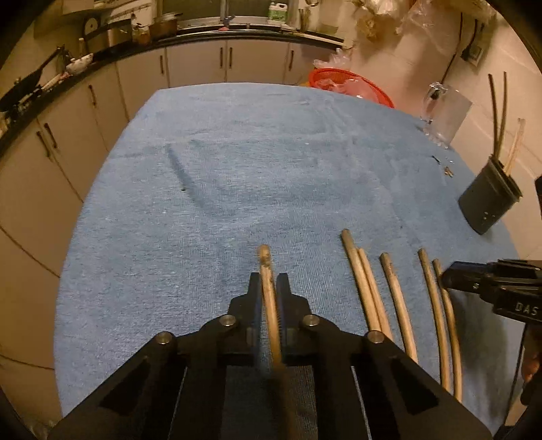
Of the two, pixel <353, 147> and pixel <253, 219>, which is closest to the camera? Pixel <253, 219>.
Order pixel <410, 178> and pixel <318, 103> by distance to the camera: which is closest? Pixel <410, 178>.
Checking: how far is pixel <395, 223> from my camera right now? Approximately 17.2 cm.
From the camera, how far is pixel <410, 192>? Approximately 20.5 cm.
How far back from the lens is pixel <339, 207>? Approximately 17.3 cm.
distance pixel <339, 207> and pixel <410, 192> Approximately 11.4 cm.
